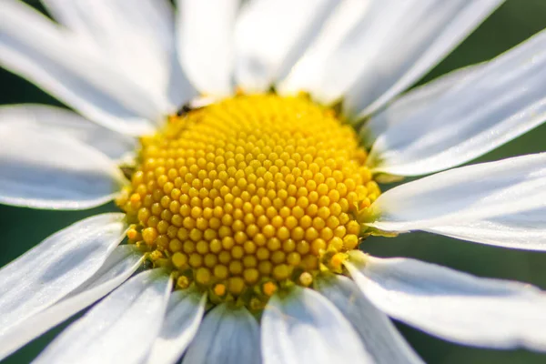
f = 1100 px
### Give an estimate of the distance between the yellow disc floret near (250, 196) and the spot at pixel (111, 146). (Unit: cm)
About 1.3 cm apart.

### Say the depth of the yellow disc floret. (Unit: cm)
It's 6.9 cm away.

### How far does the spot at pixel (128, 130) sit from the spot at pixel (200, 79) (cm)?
Straight line: 0.6 cm.

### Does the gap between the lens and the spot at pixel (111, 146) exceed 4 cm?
Yes

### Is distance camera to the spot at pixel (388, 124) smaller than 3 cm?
No

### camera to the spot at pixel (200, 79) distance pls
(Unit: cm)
Close to 7.8 cm.

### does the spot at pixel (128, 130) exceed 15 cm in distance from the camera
No

